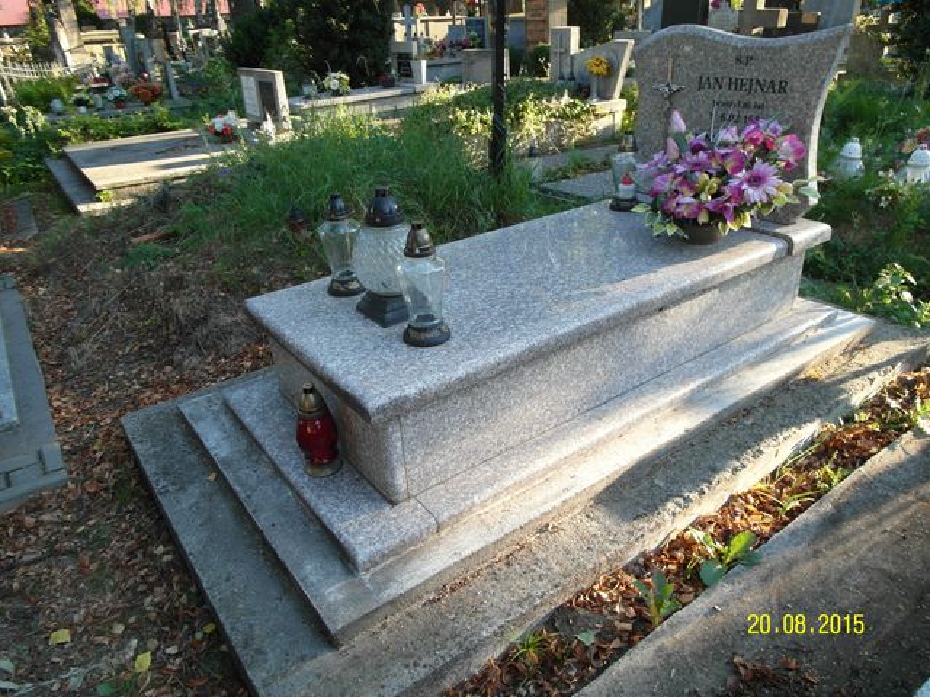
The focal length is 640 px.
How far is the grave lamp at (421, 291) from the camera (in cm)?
165.5
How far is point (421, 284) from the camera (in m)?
1.59
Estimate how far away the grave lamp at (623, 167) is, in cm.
277.2
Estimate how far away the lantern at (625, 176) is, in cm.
277.2
